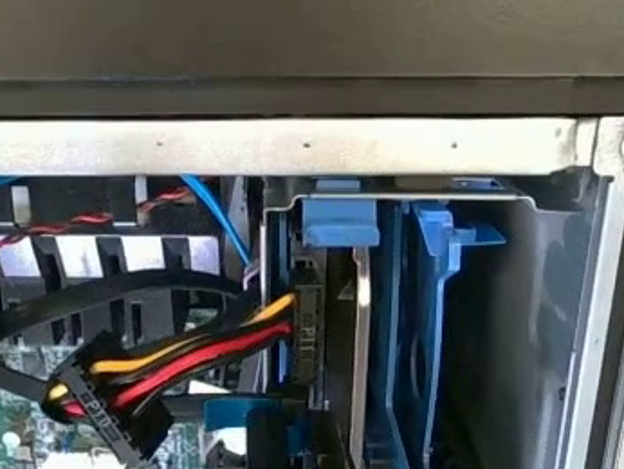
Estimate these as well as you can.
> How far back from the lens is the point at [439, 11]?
about 5.1 inches
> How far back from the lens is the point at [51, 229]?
about 7.5 inches
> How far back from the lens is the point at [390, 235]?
about 7.8 inches
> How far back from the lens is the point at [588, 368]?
about 6.1 inches
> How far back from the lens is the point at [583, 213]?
about 6.4 inches
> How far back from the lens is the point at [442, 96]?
about 5.3 inches
